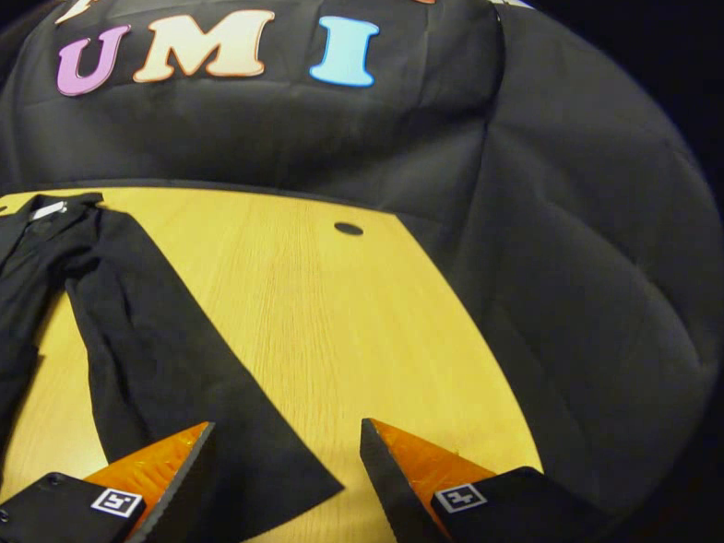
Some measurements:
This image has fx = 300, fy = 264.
In three-dimensional space, how far apart are the spot at (517, 242) and the spot at (381, 204)? Approx. 40.4 cm.
How far is the spot at (262, 177) from me, looking through this camera? Approx. 77.0 cm.
What is the true 3D distance from the spot at (262, 177) to the spot at (211, 286)? Approx. 59.0 cm.
How far does the spot at (381, 204) lie from the point of view of this shot? Approx. 88.2 cm.
Are the camera and the spot at (211, 286) separated by more than 43 cm? True or false? False.
What's the depth of the spot at (306, 387) in this frame? Approx. 20.4 cm.
What's the depth to the spot at (517, 242)? Approx. 74.3 cm.
I'm trying to figure out if the spot at (334, 120) or the spot at (460, 243) is closer to the camera. Which? The spot at (334, 120).
